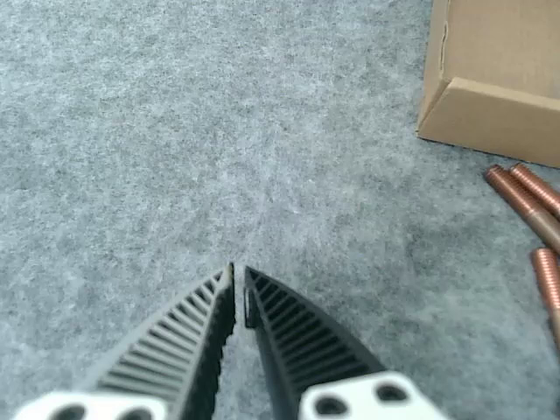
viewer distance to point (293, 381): 83 millimeters
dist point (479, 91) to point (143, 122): 167 millimeters
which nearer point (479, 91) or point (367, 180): point (479, 91)
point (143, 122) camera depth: 216 millimeters
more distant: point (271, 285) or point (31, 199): point (31, 199)
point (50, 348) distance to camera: 172 millimeters
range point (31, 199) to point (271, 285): 148 millimeters
